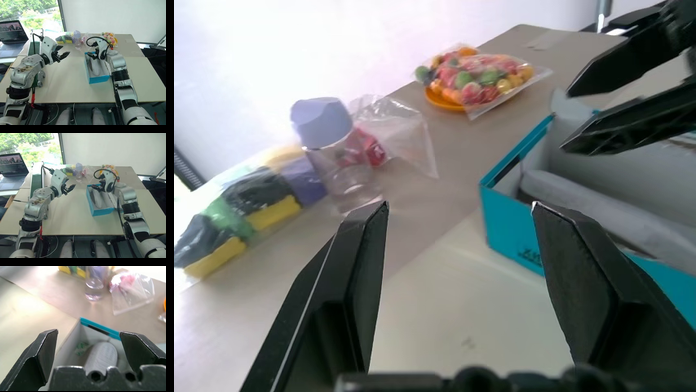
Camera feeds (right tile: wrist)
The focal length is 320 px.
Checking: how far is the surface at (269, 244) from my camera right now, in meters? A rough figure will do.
It's about 0.43 m away.

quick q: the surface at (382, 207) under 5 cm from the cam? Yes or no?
no

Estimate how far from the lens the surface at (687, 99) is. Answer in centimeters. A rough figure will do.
Depth: 14 cm.

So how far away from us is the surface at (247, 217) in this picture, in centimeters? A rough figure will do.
The camera is 43 cm from the surface at (247, 217).

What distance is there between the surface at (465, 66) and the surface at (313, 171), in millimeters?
I get 325 mm.

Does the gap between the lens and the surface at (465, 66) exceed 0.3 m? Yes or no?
yes

